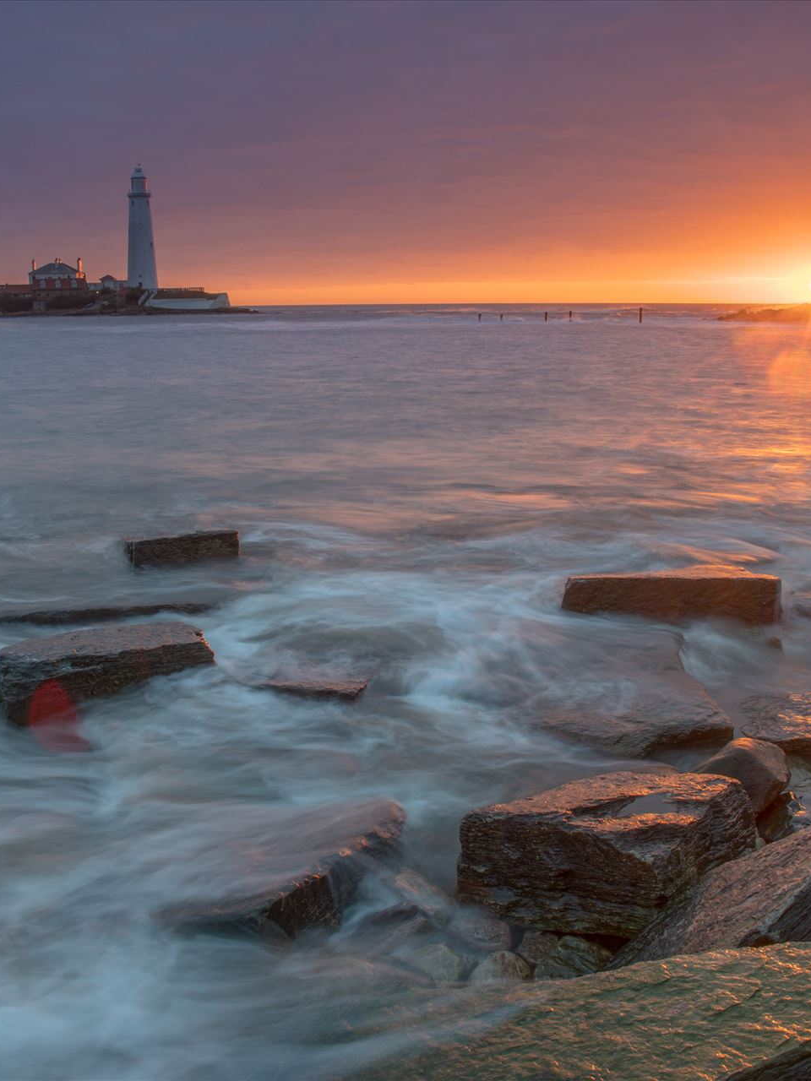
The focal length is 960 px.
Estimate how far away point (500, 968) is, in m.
2.902
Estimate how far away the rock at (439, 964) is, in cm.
298.0
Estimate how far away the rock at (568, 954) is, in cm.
292.0
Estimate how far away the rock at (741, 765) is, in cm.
366.2
